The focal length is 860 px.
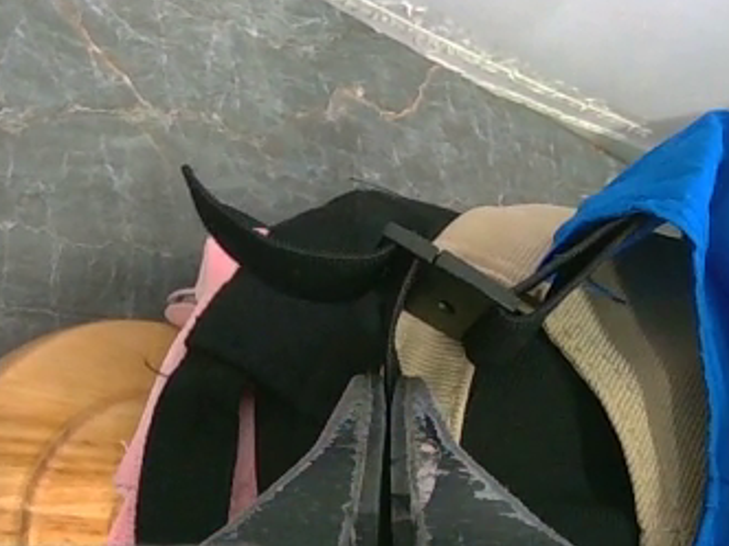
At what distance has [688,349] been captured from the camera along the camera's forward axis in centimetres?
16.2

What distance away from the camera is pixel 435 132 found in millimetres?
516

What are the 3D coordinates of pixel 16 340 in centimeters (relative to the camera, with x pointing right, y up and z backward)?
(-13.1, -2.6, -32.7)

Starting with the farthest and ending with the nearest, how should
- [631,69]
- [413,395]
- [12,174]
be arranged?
[631,69] > [12,174] > [413,395]

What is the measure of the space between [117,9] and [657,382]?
0.987ft

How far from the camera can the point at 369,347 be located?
6.19 inches

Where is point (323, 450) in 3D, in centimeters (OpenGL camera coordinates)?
(-0.5, -2.2, -10.5)

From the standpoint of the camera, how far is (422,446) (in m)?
0.106

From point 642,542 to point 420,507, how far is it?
3.17 inches

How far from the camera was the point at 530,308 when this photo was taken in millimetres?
152

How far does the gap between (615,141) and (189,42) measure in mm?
389

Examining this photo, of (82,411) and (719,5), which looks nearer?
(82,411)

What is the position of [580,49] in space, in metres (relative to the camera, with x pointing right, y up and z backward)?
(0.136, 0.140, -0.533)

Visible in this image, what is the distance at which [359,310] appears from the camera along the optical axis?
162mm

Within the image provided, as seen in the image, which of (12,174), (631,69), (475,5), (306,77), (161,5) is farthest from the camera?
(631,69)

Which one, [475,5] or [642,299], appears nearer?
[642,299]

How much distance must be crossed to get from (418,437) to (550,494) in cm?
5.4

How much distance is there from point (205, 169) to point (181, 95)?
0.115ft

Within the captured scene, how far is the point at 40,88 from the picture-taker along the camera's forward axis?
0.346m

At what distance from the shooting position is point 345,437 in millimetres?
109

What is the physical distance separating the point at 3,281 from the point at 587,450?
246 millimetres

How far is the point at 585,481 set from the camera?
0.504 feet

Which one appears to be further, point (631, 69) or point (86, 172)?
point (631, 69)
